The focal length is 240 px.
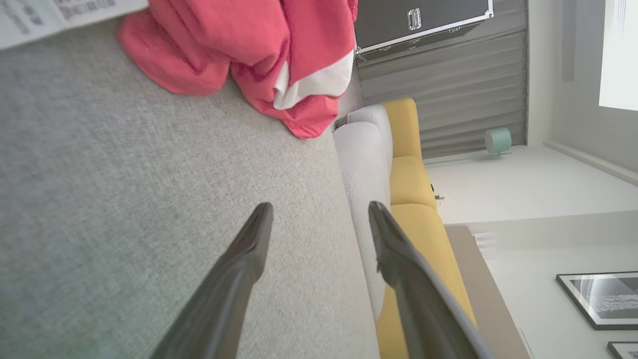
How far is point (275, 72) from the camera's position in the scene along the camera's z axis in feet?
0.466

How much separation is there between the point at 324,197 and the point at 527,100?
13.088 feet

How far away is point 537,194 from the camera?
2017mm

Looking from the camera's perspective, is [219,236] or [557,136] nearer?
[219,236]

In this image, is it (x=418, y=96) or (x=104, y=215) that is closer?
(x=104, y=215)

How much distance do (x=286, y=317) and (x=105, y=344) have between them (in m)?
0.117

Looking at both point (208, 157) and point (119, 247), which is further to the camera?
point (208, 157)

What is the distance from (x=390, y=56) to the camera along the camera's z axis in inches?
126.78

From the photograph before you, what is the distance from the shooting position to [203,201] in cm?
12.4

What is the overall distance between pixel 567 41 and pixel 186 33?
13.082 feet

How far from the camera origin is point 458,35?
2577mm

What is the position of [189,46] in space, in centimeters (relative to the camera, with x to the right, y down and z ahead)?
(-5.4, -6.0, 9.9)

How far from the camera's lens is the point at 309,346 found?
204 millimetres

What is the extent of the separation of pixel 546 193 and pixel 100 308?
2.778 metres

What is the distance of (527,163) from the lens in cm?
266.4

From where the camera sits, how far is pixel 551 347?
117.5 cm

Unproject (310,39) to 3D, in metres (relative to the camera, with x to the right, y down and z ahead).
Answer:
(-0.005, -0.088, 0.141)

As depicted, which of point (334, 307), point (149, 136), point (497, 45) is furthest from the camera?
point (497, 45)

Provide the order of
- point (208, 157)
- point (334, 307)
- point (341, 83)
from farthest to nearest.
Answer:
point (334, 307)
point (341, 83)
point (208, 157)

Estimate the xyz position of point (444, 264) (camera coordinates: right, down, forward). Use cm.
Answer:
(58.9, 35.0, 113.2)

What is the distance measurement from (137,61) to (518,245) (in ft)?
7.939

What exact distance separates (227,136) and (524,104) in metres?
4.138

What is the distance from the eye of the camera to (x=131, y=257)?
91 millimetres
